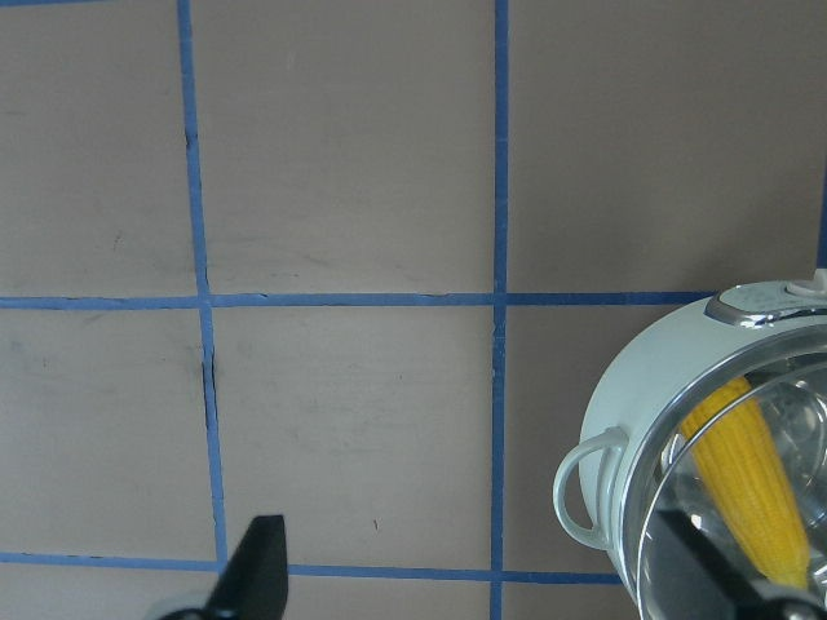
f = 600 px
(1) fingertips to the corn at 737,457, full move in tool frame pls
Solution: Right 189 mm, down 57 mm, forward 210 mm
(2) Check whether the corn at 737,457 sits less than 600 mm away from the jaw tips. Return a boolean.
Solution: True
